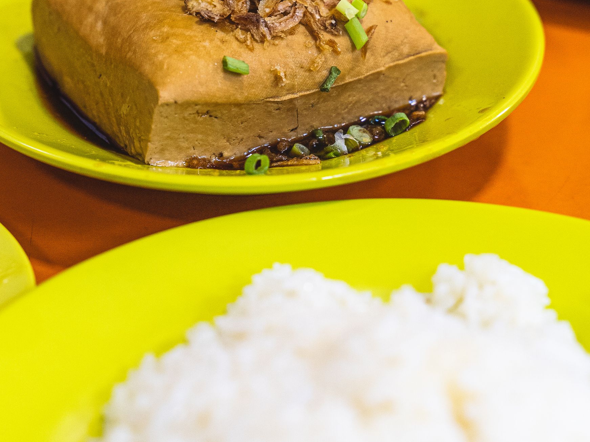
nearer item, the point at <143, 21> vs the point at <133, 392> = point at <133, 392>
lens-to-shredded topping on tofu seen at <280, 6> distance (inches) = 12.0
closer: the braised beancurd block or the point at <13, 297> = point at <13, 297>
range to the point at <497, 233> (inches) = 10.5
